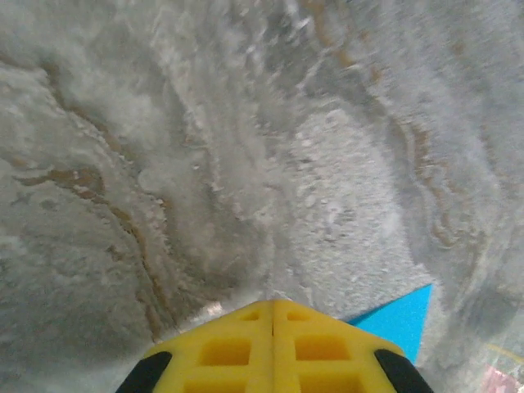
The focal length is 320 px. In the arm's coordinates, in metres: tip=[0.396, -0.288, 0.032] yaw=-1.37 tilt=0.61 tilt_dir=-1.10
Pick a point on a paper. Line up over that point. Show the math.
Paper: pixel (401, 321)
Spot straight below the gripper: (249, 297)
Offset right in the image ~ 0.087 m
Offset up in the image ~ -0.047 m
Image right, in the arm's axes = (cos(yaw), sin(yaw)) = (cos(-1.37), sin(-1.37)) = (0.199, -0.980)
Image up, in the arm's axes = (-sin(yaw), cos(yaw)) = (0.980, 0.199)
Move = offset right * image right + offset up * image up = 0.087 * (0.199, -0.980) + (-0.047) * (0.980, 0.199) = (-0.029, -0.095) m
New position = tip + move = (0.396, -0.288) + (-0.029, -0.095) = (0.367, -0.383) m
Distance to move = sqrt((-0.029)**2 + (-0.095)**2) = 0.099 m
Lined up already (within 0.02 m)? 0.099 >= 0.02, so no
